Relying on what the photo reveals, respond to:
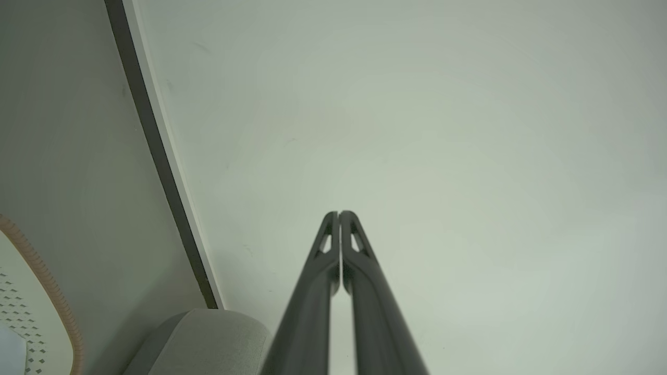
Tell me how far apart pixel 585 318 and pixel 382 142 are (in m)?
1.03

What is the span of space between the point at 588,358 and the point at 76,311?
5.670 feet

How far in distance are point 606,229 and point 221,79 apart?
3.669ft

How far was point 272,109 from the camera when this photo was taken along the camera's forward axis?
0.58m

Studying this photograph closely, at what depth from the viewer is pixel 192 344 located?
0.58 m

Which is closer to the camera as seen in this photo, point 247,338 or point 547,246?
point 247,338

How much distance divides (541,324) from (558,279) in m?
0.23

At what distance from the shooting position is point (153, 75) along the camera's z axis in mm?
547

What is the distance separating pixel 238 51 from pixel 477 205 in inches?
27.61

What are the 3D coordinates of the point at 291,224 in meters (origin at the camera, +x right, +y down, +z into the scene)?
(-0.123, 0.074, 0.738)

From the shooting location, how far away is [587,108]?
1.826 ft

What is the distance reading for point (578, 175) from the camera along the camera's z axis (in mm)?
632

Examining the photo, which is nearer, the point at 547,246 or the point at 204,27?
the point at 204,27

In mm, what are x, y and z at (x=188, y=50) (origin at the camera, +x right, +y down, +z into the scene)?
(-309, -318, 525)

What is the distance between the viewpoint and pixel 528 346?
97.8 cm

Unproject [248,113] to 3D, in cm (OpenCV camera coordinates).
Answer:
(-19.9, -20.0, 58.7)

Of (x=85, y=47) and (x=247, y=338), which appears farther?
(x=247, y=338)

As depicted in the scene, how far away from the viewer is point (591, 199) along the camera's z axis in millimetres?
660

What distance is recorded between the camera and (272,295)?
89.1 cm

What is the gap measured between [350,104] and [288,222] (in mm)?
368

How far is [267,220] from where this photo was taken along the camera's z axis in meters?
0.74

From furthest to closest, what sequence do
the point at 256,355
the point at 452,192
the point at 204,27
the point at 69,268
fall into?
the point at 452,192
the point at 256,355
the point at 204,27
the point at 69,268

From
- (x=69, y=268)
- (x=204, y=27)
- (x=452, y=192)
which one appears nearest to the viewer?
(x=69, y=268)
